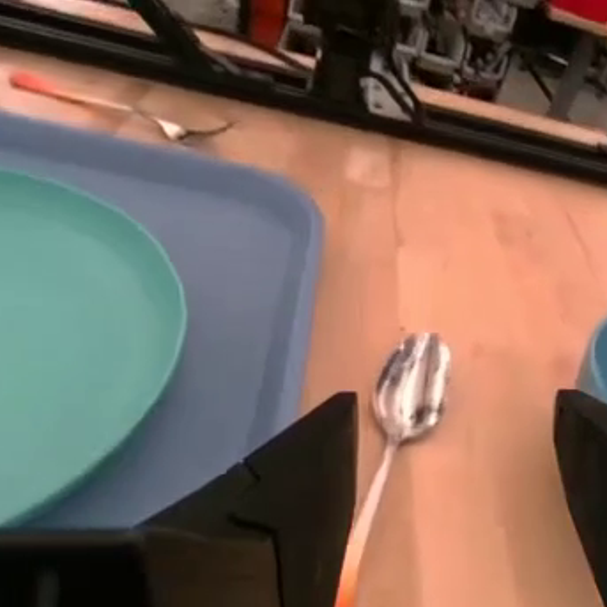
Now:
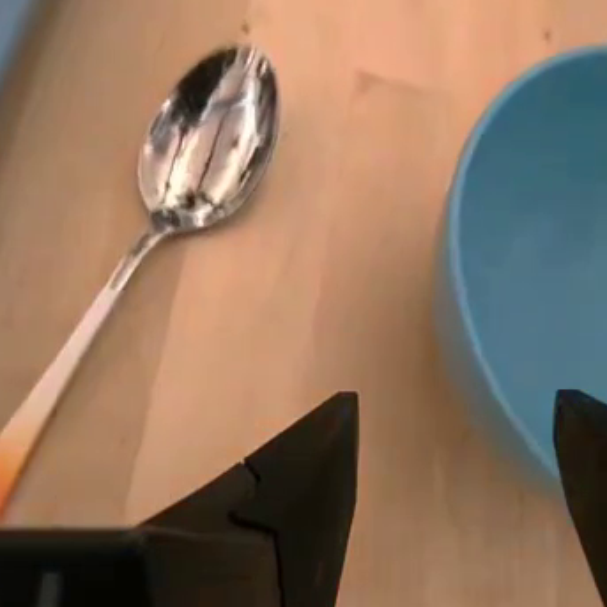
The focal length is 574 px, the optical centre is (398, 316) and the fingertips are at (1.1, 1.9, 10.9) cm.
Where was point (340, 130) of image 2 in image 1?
[468, 377]
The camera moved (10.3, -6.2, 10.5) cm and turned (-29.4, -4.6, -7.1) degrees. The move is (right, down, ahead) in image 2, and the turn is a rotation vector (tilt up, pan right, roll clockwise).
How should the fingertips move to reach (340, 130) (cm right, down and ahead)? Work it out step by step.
Same point in image 1: (468, 377)
Lens distortion: small
Without the rotation = (468, 377) rotated by (29.4, 4.6, 7.1) degrees = (535, 80)
Parallax in x = 535 - 340 = 195 px
Pixels from centre = 535 - 398 = 137 px
Depth = (focal length * move right - pixels from centre * move ahead) / parallax = (574 * 10.3 - 137 * 10.5) / 195 = (5912.2 - 1438.5) / 195 = 4473.7 / 195 = 22.9 cm
Right of the camera = (x - centre x) * depth / focal length = (340 - 398) * 22.9 / 574 = -2.3 cm
Down from the camera = (y - centre y) * depth / focal length = (130 - 316) * 22.9 / 574 = -7.4 cm
Offset = (right, down, depth) - fingertips = (-2.3, -7.4, 22.9) - (1.1, 1.9, 10.9) = (-3.4, -9.3, 12.0) cm
Between the fingers? no
